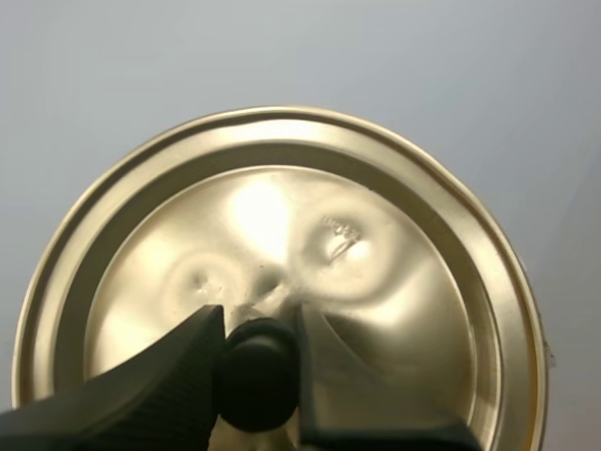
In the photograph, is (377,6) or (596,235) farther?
(596,235)

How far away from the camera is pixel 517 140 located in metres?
0.39

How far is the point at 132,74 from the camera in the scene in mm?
366

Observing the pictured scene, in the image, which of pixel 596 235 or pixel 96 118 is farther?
pixel 596 235

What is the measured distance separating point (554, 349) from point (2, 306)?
1.985 feet

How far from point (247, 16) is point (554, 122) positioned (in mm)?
315

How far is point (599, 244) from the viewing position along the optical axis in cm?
44.1

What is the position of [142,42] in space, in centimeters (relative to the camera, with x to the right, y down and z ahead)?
(-14.4, -16.7, 36.1)

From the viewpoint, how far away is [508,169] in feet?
1.30

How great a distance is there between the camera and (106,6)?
0.35 metres

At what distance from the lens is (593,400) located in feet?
1.64

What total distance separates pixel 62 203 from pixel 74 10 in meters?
0.17

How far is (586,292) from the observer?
17.89 inches

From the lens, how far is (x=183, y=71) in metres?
0.37

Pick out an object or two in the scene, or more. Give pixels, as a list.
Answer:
- lid (378, 278)

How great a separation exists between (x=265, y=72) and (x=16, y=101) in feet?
0.75

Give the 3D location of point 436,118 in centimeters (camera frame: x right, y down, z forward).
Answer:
(12.9, -10.2, 37.7)
